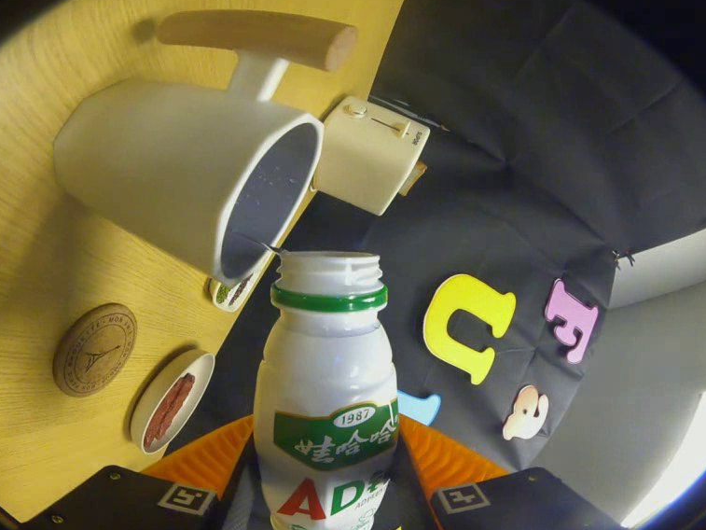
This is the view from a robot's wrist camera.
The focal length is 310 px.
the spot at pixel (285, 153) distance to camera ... 14 cm.
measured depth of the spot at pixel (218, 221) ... 8 cm.
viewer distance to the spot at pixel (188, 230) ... 9 cm.
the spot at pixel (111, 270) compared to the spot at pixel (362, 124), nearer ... The spot at pixel (111, 270).
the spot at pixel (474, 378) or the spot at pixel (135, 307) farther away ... The spot at pixel (474, 378).
